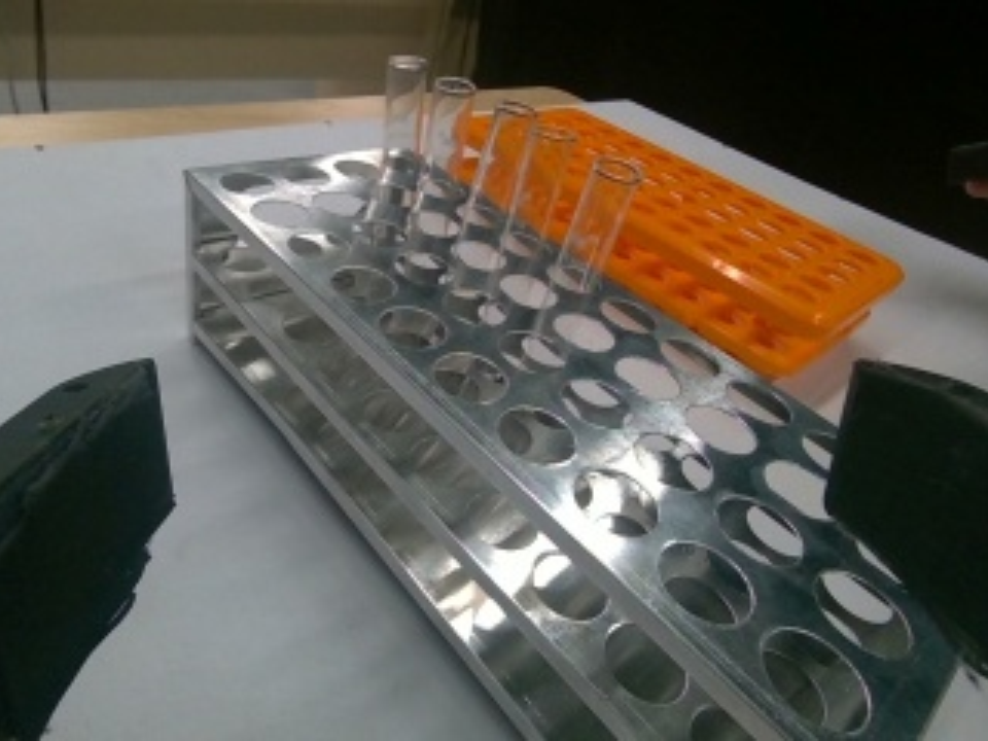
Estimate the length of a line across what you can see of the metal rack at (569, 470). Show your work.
Real size ~ 11.3 cm
Edge pixels: (403, 577), (693, 337)
Size in the image = sqrt((693 - 403)**2 + (577 - 337)**2) = 376 px
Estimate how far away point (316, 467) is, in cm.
21.6
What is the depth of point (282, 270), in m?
0.198
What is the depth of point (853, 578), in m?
0.140
